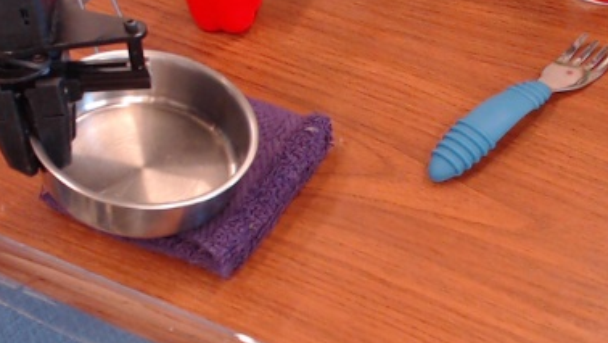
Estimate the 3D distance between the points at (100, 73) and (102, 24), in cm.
2.1
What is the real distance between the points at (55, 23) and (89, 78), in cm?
2.6
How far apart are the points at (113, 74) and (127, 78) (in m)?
0.006
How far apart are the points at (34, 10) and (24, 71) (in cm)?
3.7
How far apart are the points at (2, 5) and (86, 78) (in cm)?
4.7
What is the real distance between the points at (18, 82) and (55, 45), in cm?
2.9
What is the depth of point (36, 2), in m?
0.379
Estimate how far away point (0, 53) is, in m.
0.387
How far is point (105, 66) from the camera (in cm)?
41.1
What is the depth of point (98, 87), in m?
0.414
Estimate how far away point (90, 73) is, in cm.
40.9
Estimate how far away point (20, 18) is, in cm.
38.1
